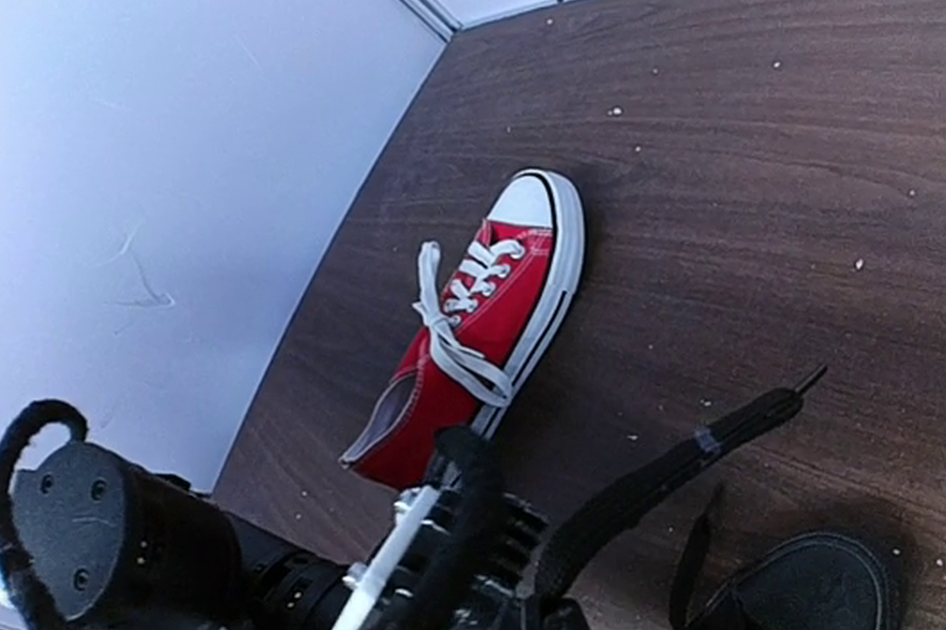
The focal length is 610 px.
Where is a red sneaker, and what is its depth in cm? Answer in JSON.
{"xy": [494, 320], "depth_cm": 38.9}
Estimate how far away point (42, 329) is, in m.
0.521
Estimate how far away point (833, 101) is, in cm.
34.9
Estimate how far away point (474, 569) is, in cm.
11.1
